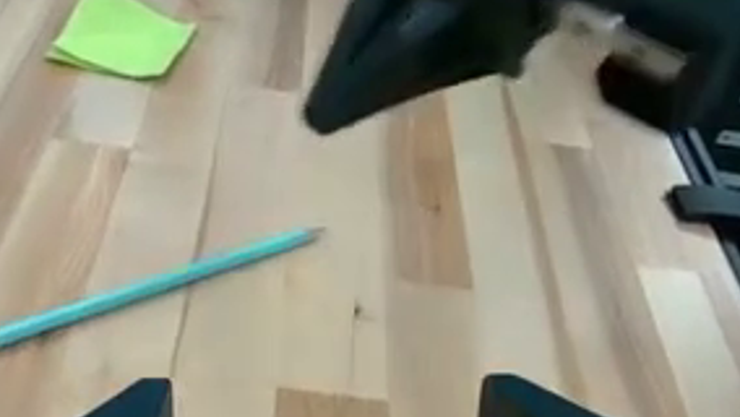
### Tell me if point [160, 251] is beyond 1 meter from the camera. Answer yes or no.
no

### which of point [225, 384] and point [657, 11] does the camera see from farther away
point [225, 384]

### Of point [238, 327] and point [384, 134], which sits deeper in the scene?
point [384, 134]

